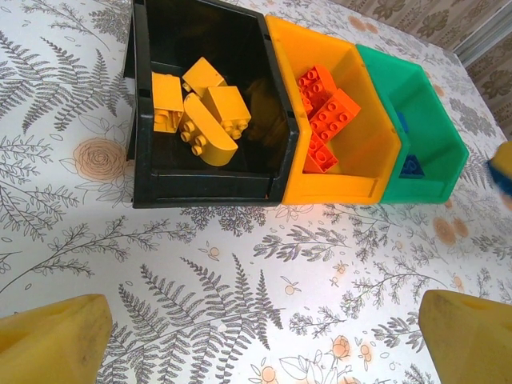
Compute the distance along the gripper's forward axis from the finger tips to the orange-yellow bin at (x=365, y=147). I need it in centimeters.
25.0 cm
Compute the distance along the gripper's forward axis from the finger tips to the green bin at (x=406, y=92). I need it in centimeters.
37.0 cm
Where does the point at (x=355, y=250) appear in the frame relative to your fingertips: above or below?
above
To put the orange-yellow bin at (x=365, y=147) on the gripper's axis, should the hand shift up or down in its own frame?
down
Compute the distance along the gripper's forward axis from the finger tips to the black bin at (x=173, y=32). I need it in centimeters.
24.9 cm
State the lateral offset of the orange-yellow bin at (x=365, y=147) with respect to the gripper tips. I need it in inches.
right by 4.4 in
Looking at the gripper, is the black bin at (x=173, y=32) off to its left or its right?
left
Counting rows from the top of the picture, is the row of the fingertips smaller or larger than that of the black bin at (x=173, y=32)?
larger
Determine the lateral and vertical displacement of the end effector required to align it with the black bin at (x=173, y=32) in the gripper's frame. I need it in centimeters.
left by 8.1 cm, up by 8.0 cm
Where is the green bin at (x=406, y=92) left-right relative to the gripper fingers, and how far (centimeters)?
right by 19.7 cm
